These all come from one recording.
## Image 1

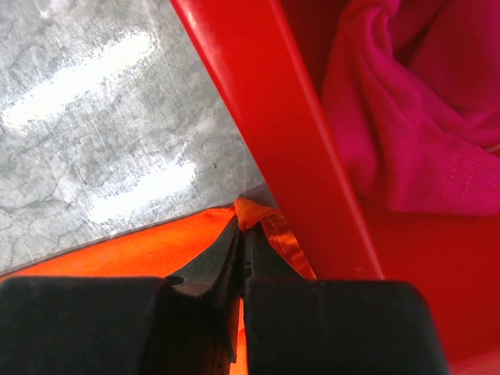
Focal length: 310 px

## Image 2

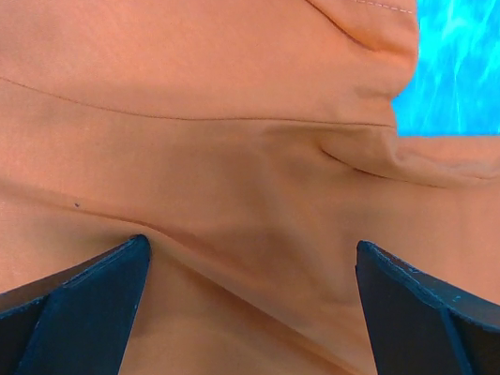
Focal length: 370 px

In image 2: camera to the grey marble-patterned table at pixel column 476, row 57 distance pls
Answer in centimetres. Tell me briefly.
Close to 18.6 centimeters.
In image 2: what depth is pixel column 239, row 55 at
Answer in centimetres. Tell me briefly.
Roughly 15.6 centimeters.
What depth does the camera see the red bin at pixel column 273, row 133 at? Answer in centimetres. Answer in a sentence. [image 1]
It's about 5.2 centimeters away.
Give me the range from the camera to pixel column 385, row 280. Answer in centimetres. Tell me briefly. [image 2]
Maybe 10.9 centimeters.
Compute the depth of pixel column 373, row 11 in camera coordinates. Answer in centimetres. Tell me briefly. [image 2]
Roughly 16.0 centimeters.
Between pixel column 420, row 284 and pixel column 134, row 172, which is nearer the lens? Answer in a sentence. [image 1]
That's pixel column 420, row 284.
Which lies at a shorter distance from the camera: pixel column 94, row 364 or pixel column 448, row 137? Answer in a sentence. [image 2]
Pixel column 94, row 364 is closest.
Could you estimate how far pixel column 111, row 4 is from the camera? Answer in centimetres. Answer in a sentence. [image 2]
It's 14.5 centimeters away.
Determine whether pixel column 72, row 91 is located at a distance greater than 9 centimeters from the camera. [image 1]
yep
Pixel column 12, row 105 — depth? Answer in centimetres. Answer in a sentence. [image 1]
I'd say 12.2 centimeters.
